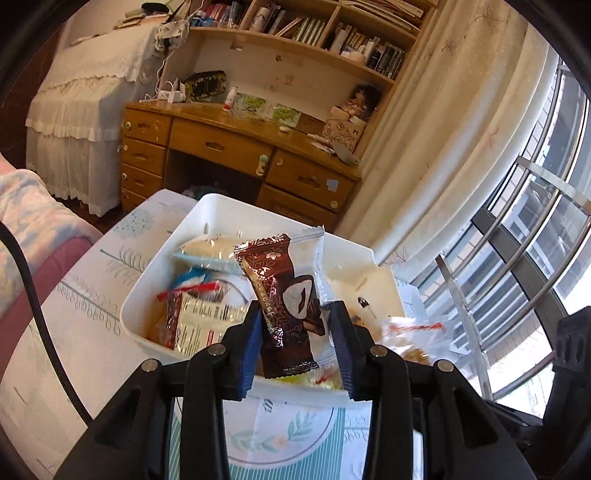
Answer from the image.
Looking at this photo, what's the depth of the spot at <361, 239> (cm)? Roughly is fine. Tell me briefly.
Its depth is about 49 cm.
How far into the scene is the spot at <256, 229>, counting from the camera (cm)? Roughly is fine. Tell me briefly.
I'd say 35 cm.
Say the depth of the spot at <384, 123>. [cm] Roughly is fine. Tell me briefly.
Somewhere near 76 cm.
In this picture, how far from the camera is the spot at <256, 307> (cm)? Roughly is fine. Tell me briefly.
Approximately 11 cm.
